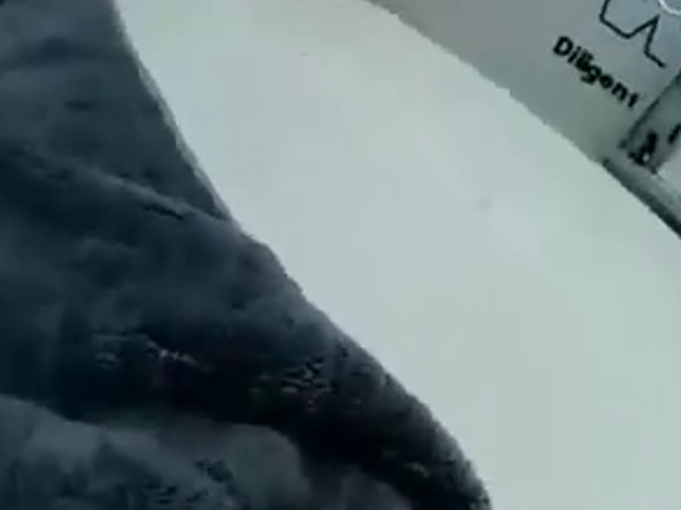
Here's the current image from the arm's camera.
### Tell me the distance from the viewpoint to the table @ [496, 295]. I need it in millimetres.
248 millimetres

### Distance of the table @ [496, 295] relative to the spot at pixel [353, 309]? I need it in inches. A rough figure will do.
4 inches

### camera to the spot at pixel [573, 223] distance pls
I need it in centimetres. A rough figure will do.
41 centimetres

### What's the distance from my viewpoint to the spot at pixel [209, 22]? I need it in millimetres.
392 millimetres

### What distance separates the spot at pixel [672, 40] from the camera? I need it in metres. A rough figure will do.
1.84 metres

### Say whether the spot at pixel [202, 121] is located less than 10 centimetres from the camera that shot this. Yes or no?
No

